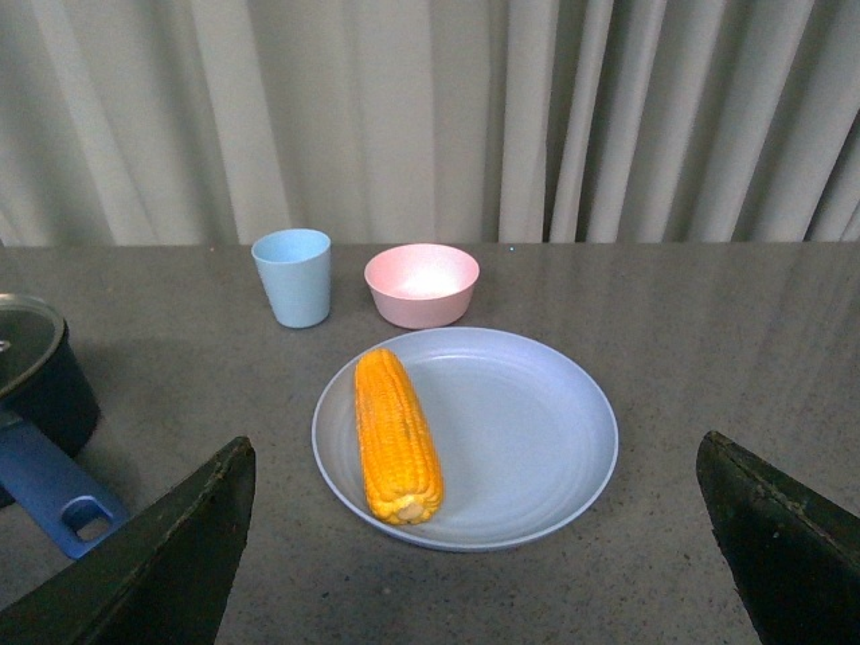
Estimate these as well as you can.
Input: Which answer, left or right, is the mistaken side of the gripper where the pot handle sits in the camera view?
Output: right
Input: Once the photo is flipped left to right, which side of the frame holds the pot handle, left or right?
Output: right
